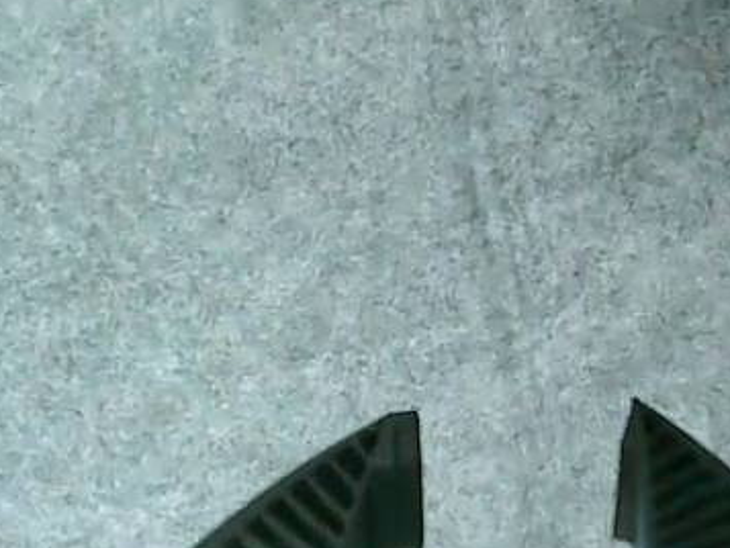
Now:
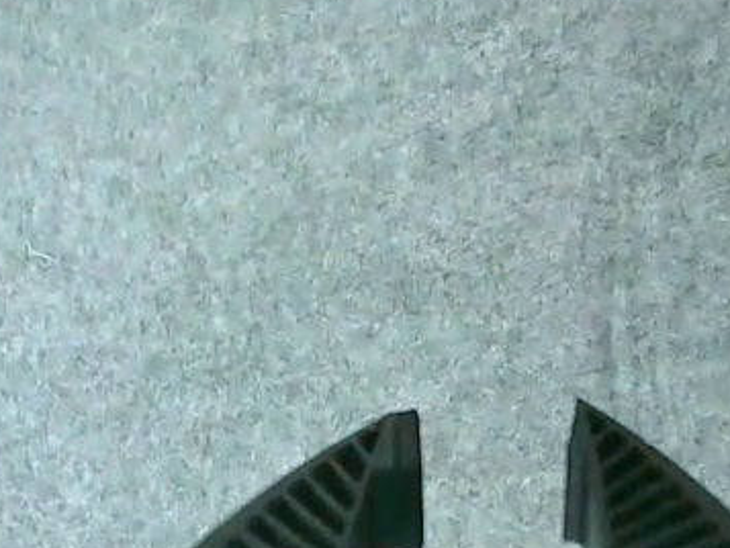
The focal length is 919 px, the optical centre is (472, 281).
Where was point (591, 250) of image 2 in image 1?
[442, 95]
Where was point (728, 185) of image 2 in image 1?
[575, 4]
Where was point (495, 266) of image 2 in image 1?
[343, 127]
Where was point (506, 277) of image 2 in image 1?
[356, 136]
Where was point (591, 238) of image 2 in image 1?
[440, 81]
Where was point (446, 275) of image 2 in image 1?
[291, 143]
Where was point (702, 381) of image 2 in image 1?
[574, 214]
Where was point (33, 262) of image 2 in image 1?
out of view
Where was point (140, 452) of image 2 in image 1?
out of view
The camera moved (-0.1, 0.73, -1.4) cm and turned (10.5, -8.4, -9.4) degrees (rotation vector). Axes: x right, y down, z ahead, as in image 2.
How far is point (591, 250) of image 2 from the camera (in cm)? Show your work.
Same point in image 1: (442, 95)
Lens distortion: small
Corrected for the turn = (442, 95) rotated by (-10.5, 8.4, 9.4) degrees = (593, 273)
Parallax in y = 273 − 250 = 23 px
Pixels from centre = 273 − 281 = -8 px
Depth = (focal length × move down − pixels from centre × move ahead) ÷ parallax = (919 × 0.73 − (-8) × (-1.4)) ÷ 23 = (670.87 − 11.2) ÷ 23 = 659.67 ÷ 23 = 28.7 cm
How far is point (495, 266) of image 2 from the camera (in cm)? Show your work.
Same point in image 1: (343, 127)
Lens distortion: small
Corrected for the turn = (343, 127) rotated by (-10.5, 8.4, 9.4) degrees = (492, 289)
Parallax in y = 289 − 266 = 23 px
Pixels from centre = 289 − 281 = 8 px
Depth = (focal length × move down − pixels from centre × move ahead) ÷ parallax = (919 × 0.73 − 8 × (-1.4)) ÷ 23 = (670.87 − (-11.2)) ÷ 23 = 682.07 ÷ 23 = 29.7 cm
